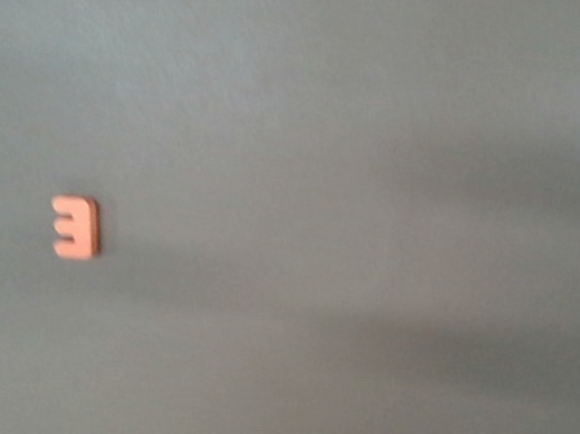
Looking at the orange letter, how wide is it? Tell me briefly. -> Looks like 2.4cm.
